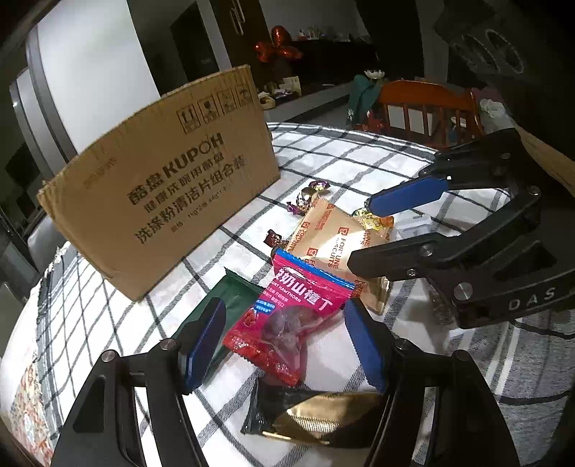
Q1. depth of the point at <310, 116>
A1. 98.9 in

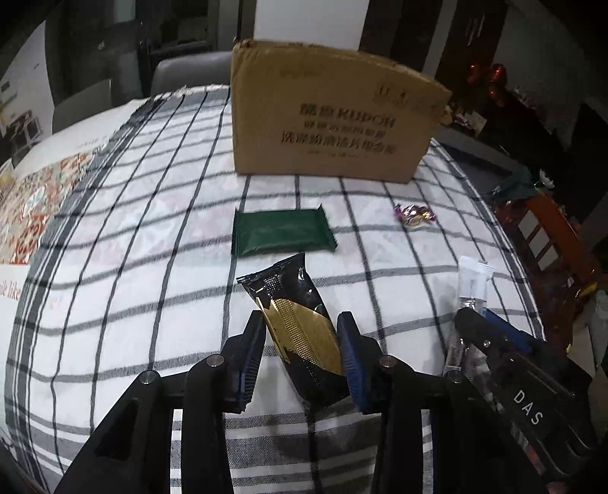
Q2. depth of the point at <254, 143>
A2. 8.8 in

